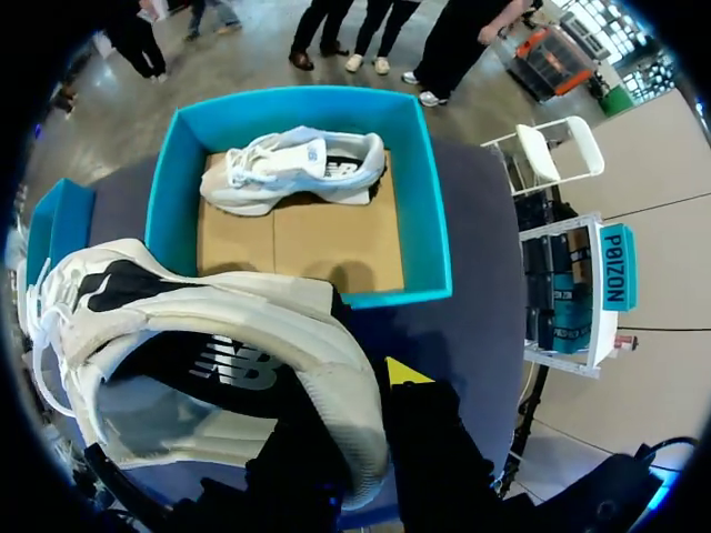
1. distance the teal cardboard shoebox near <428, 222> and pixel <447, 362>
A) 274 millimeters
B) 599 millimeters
A
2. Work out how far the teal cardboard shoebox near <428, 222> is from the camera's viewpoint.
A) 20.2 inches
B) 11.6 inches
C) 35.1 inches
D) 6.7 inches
B
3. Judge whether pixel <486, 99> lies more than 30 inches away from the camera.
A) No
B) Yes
B
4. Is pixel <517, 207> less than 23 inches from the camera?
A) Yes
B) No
B
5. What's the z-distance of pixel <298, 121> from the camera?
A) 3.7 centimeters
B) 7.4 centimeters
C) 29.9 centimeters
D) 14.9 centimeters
C
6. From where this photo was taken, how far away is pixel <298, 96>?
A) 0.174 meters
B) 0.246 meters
B
